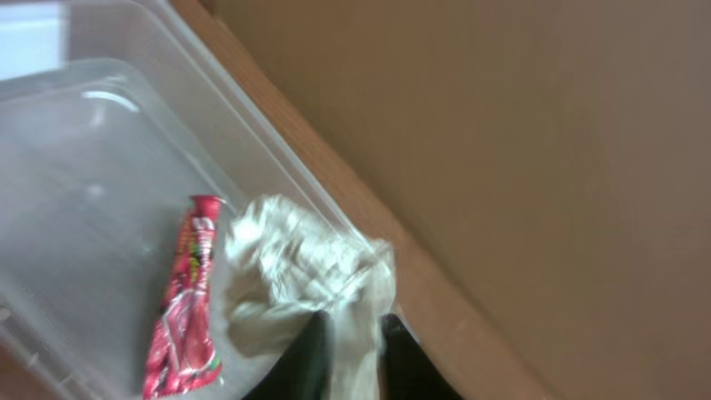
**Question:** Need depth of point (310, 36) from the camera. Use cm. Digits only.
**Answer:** 40.5

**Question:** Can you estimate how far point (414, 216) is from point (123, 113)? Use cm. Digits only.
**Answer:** 34.8

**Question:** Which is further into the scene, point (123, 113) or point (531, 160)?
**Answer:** point (531, 160)

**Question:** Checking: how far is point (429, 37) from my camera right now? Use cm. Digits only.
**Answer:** 35.7

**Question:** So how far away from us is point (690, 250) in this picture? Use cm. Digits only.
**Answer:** 37.0

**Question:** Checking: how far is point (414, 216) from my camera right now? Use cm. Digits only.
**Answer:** 49.0

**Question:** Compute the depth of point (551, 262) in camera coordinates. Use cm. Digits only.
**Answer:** 44.6

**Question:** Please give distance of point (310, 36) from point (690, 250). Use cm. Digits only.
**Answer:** 46.5

